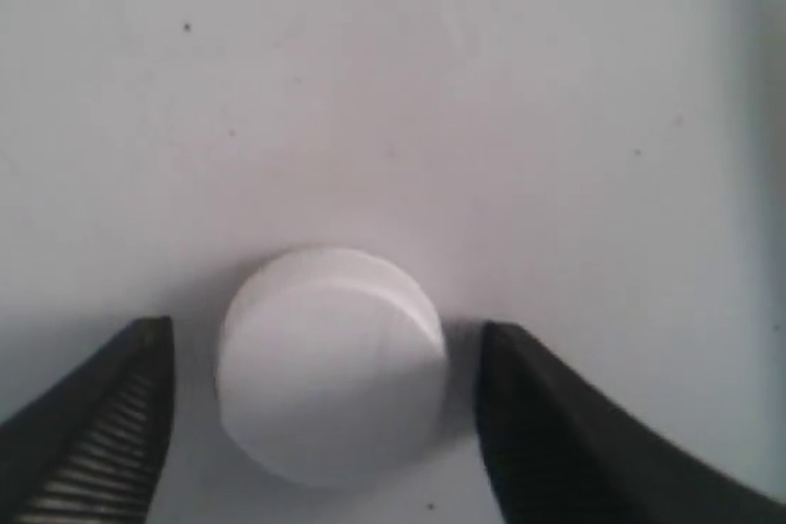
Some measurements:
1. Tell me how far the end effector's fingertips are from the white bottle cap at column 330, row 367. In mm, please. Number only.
12
